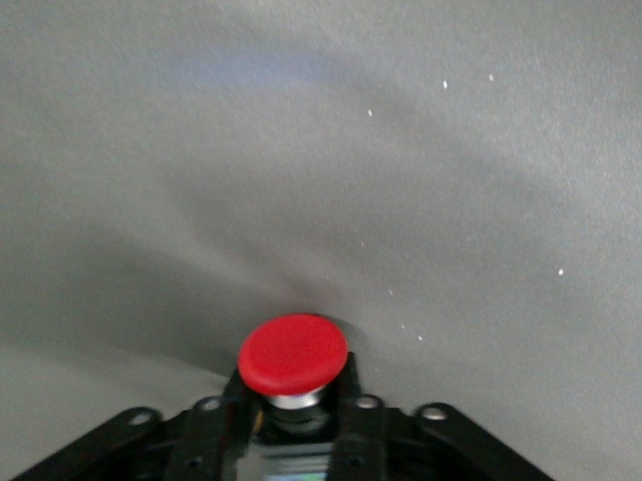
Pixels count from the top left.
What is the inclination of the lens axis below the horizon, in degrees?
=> 68
